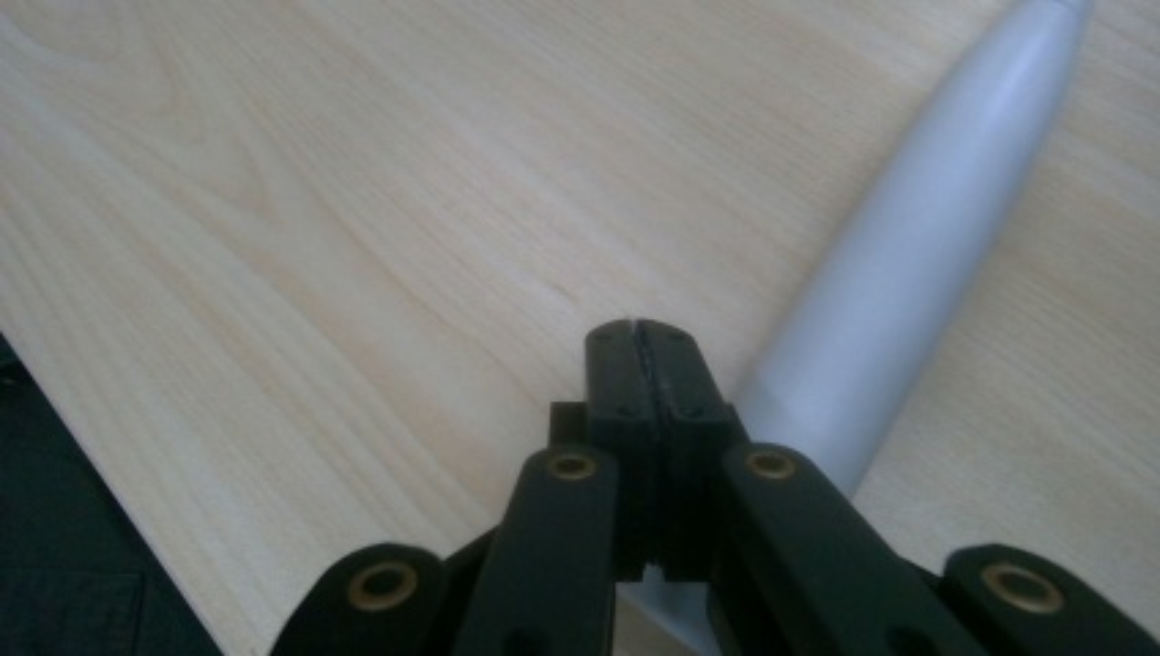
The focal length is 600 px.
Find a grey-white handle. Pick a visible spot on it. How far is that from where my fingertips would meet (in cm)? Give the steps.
Where the fingertips would meet: pixel (625, 373), depth: about 11.2 cm
Grey-white handle: pixel (917, 261), depth: about 12.1 cm
Ahead = object depth - fingertip depth = 12.1 - 11.2 = 0.9 cm
Right of the fingertips: about 6.0 cm
Down from the fingertips: about -2.2 cm
Total distance = sqrt(ahead^2 + right^2 + down^2) = sqrt(0.9^2 + 6.0^2 + (-2.2)^2) = 6.5 cm
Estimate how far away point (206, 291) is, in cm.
14.0
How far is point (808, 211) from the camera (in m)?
0.13
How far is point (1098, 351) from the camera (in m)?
0.12
